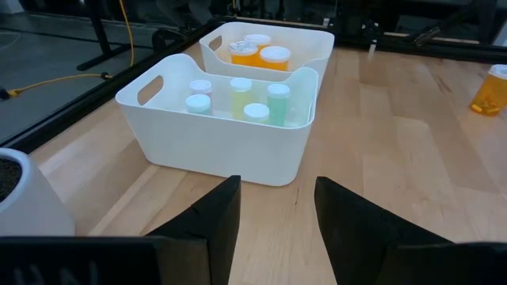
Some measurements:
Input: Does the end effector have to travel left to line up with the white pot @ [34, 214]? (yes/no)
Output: yes
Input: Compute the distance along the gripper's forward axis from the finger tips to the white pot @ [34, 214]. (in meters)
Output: 0.049 m
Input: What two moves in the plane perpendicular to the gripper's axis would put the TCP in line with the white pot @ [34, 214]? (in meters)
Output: left: 0.161 m, then down: 0.048 m
